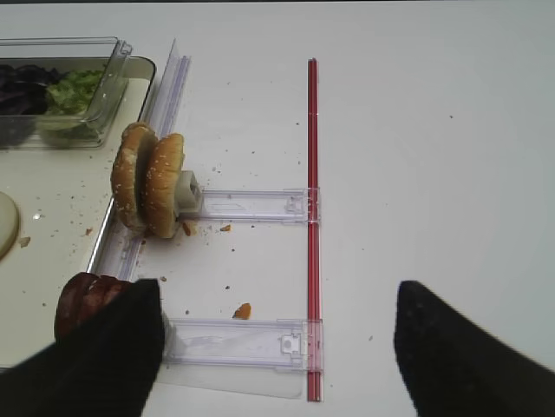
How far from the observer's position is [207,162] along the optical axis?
0.42m

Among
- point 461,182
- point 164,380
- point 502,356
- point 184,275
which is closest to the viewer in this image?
point 502,356

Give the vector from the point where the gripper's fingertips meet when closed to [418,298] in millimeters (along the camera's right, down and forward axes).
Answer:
(34, -8, -15)

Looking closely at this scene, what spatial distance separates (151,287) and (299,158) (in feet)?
1.06

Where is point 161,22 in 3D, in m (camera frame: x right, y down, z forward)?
(-0.161, -0.235, 0.579)

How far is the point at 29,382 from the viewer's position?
2.75 inches

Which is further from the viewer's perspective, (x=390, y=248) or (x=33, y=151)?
(x=33, y=151)

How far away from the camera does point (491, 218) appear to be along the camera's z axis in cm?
37.6

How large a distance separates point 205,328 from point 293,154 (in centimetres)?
18.9

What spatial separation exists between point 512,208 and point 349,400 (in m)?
0.22

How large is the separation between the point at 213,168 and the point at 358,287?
182mm

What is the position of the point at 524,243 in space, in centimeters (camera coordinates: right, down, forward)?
(20.6, 4.1, 36.0)

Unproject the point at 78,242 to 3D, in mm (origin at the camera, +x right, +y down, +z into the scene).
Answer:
(-177, 42, 375)

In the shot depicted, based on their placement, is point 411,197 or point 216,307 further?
point 411,197

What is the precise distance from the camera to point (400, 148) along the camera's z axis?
42.8 centimetres

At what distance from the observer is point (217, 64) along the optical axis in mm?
518

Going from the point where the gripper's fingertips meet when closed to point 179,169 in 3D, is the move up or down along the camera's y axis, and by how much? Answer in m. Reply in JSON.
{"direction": "up", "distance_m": 0.053}

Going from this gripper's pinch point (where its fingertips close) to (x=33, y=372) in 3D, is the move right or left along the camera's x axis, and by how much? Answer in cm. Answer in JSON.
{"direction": "left", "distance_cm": 4.2}

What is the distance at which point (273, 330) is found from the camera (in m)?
0.32

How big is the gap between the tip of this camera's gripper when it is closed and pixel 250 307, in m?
0.23

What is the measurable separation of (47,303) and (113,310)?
0.30 metres

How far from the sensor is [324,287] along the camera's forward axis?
0.34 metres

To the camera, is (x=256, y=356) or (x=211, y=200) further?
(x=211, y=200)

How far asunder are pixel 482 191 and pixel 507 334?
0.437 feet

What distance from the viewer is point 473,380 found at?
0.251ft

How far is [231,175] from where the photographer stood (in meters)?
0.41

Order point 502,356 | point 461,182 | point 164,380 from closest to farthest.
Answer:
1. point 502,356
2. point 164,380
3. point 461,182
